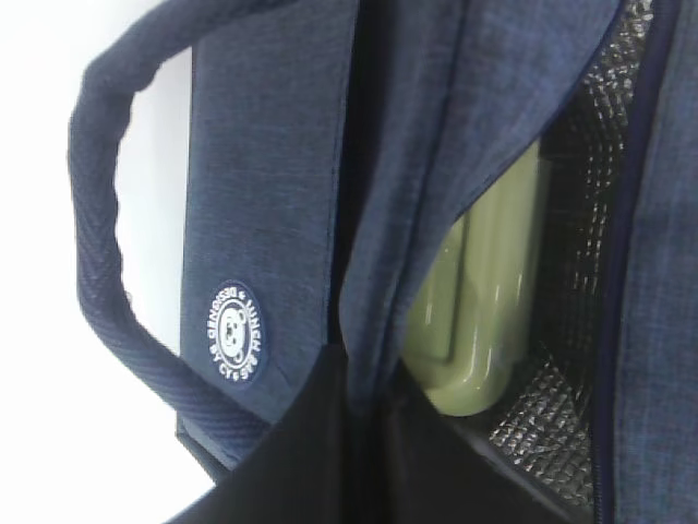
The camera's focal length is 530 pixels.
### What depth does the camera see pixel (251, 489) at, in inches?
Maybe 2.6in.

### What depth does the camera see pixel (300, 463) at, in inches?
Maybe 2.9in.

### What depth does the camera see pixel (462, 463) at, in inches?
Maybe 2.9in.

